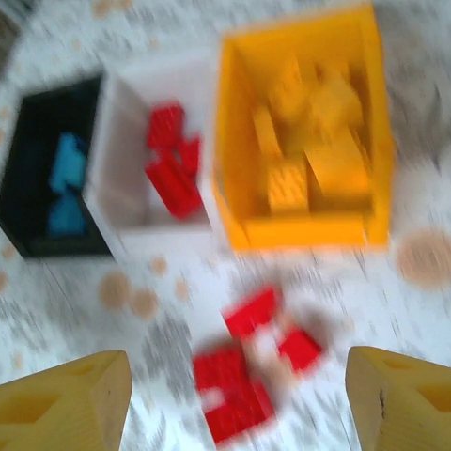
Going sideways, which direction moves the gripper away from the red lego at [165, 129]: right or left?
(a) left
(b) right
b

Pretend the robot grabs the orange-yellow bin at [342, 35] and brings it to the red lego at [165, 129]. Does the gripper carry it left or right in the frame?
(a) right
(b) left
b

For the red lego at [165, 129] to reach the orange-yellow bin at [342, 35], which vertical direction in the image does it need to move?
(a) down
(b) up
b

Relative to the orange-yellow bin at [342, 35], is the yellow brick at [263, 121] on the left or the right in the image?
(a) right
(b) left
b

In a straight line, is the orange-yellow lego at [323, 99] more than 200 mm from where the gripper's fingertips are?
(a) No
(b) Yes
b

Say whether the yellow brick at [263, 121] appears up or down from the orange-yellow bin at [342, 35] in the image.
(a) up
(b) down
b

